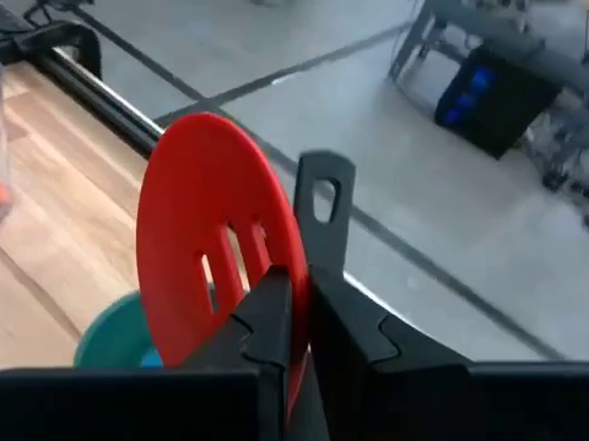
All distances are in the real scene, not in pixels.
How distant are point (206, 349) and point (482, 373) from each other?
4.0 centimetres

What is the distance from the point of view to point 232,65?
2.27 meters

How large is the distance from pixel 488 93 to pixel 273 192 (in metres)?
2.54

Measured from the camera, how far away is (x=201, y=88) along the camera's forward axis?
2027 millimetres

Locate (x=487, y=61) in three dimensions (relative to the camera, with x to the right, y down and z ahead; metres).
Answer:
(1.046, -0.863, 2.230)

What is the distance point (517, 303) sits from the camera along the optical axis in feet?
5.54

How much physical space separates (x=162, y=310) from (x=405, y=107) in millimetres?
2633

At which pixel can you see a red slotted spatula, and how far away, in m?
(221, 270), 0.132 m

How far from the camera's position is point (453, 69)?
309.0 centimetres

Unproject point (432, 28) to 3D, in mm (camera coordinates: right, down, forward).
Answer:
(942, -1316, 2791)

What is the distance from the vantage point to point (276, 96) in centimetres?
219.2

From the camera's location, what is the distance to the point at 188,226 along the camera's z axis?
0.14m

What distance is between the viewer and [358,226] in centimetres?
171.7

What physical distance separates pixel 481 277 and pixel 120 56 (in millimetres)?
2019

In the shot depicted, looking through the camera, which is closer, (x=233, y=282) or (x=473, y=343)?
(x=233, y=282)

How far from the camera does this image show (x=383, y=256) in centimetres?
163.7

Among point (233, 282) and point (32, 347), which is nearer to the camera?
point (233, 282)

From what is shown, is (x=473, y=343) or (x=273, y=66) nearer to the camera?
(x=473, y=343)
